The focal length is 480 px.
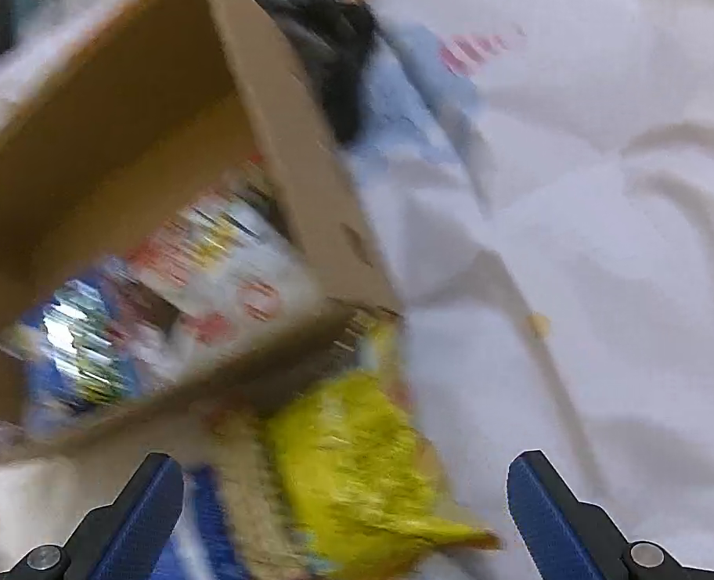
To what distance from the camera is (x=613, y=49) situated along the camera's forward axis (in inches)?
7.99

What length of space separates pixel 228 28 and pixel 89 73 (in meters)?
0.11

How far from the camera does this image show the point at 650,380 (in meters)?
0.15

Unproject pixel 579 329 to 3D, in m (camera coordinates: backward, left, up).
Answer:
(-0.174, -0.087, -0.014)

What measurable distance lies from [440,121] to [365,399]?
15.9 centimetres

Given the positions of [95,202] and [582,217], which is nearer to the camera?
[582,217]

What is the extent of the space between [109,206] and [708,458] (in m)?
0.37

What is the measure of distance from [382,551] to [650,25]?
10.80 inches

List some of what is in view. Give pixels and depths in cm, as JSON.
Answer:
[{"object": "loose snacks", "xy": [355, 436], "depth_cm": 16.6}]

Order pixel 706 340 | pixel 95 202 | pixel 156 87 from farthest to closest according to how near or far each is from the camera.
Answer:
pixel 95 202
pixel 156 87
pixel 706 340

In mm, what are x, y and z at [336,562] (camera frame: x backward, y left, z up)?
(-153, 7, -97)

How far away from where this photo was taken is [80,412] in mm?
251

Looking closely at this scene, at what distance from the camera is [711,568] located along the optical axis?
0.385 feet

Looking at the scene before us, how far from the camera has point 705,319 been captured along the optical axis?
15.1 cm

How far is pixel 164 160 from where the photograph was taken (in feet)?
0.98

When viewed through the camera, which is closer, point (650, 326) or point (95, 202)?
point (650, 326)

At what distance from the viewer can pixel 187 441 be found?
9.76 inches

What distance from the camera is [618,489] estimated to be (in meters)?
0.15
